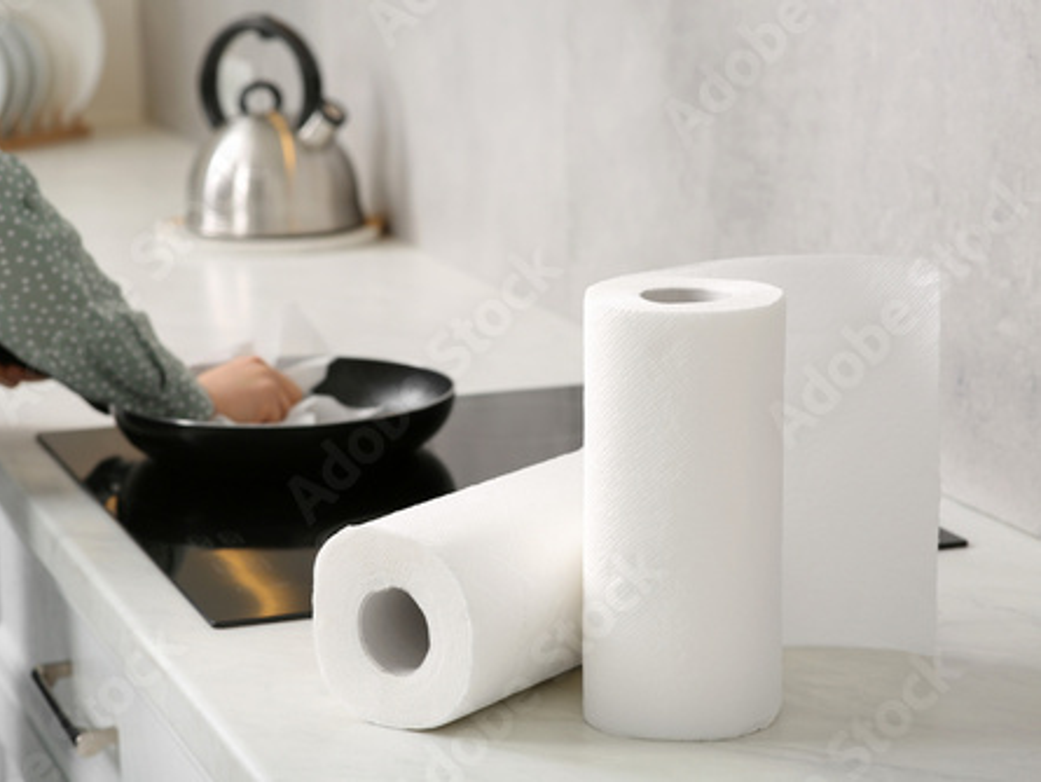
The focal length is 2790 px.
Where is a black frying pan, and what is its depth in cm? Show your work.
Location: (312, 443)
Edge pixels: (148, 455), (450, 406)
Size in pixels = √((450 − 148)² + (455 − 406)²) = 306 px
Real size ≈ 21.7 cm
Depth = focal length × real size ÷ size in pixels = 2790 × 21.7 ÷ 306 = 197.9 cm
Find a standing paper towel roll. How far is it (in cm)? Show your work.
Location: (681, 509)
Edge pixels: (681, 279), (681, 738)
Size in pixels = 738 − 279 = 459 px
Real size ≈ 26.0 cm
Depth = focal length × real size ÷ size in pixels = 2790 × 26.0 ÷ 459 = 158.0 cm
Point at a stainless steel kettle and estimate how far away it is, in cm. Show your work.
Location: (270, 155)
Edge pixels: (253, 17), (281, 237)
Size in pixels = √((281 − 253)² + (237 − 17)²) = 222 px
Real size ≈ 22.6 cm
Depth = focal length × real size ÷ size in pixels = 2790 × 22.6 ÷ 222 = 284.0 cm
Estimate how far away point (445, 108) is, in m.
2.723
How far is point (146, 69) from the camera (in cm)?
383.0
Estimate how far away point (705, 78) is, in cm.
222.5
